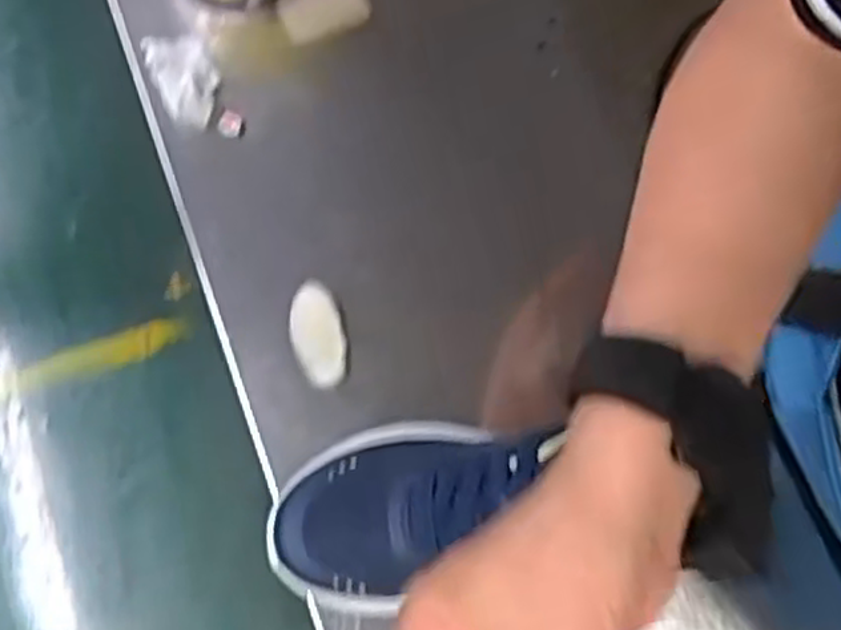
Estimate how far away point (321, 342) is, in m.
0.511
